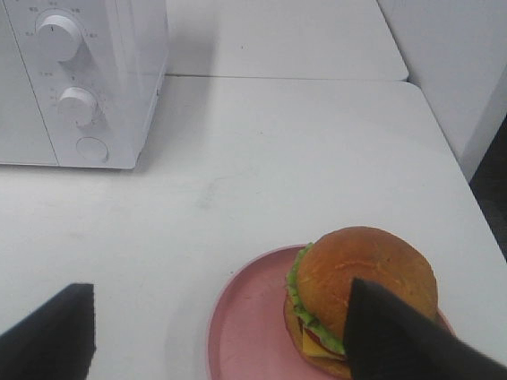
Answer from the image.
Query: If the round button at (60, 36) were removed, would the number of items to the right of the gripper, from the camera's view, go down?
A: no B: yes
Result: A
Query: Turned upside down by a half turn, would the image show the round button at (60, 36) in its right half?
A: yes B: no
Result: A
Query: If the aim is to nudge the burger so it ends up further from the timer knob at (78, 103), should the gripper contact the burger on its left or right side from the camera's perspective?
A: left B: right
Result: A
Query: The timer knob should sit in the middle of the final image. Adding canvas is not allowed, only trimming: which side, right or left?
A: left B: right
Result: B
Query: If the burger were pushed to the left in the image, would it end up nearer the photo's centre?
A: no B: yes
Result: B
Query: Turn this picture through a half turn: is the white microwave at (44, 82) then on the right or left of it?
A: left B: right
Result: B
